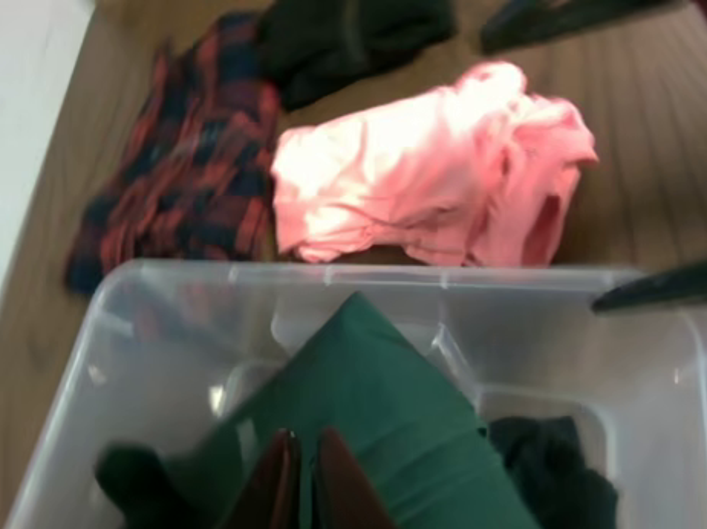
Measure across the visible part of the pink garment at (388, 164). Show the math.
Actual size ≈ 20.8 cm
Opposite edges: (273, 164), (576, 164)
Size in pixels = 576 − 273 = 303 px
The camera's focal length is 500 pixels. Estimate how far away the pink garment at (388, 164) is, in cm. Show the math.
Depth = focal length × actual size ÷ size in pixels = 500 × 20.8 ÷ 303 = 34.3 cm
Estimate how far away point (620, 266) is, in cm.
29.7
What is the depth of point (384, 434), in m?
0.20
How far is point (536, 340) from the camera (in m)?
0.23
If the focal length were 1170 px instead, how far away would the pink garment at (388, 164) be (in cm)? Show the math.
Depth = focal length × actual size ÷ size in pixels = 1170 × 20.8 ÷ 303 = 80.3 cm
